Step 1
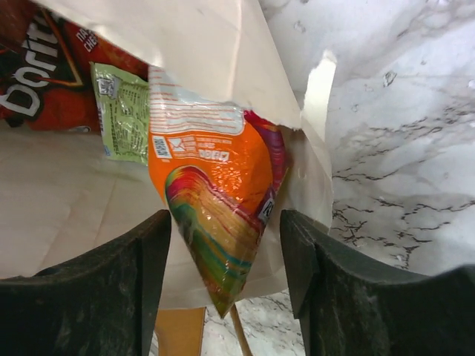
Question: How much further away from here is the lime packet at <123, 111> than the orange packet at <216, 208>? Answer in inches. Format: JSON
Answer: {"answer_in": 5.4}

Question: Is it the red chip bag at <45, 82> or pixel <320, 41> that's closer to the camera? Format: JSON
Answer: {"answer": "pixel <320, 41>"}

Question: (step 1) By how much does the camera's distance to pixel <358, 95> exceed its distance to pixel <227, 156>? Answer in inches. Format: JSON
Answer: {"answer_in": 2.0}

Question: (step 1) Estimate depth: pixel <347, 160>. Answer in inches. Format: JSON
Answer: {"answer_in": 7.3}

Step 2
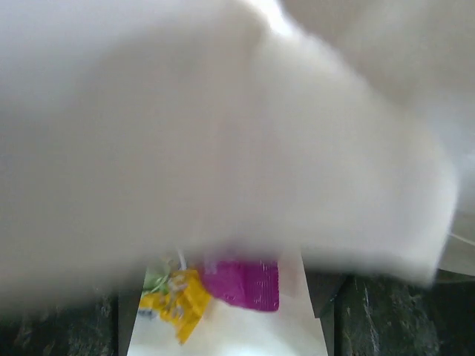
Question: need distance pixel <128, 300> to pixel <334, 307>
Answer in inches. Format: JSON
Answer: {"answer_in": 3.0}

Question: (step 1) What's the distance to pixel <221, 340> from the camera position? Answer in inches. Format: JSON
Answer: {"answer_in": 10.1}

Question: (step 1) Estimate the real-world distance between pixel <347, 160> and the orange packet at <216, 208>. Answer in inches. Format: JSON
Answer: {"answer_in": 3.9}

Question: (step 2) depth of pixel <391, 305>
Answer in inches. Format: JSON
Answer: {"answer_in": 2.4}

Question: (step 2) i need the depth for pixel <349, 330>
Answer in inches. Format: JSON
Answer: {"answer_in": 3.3}

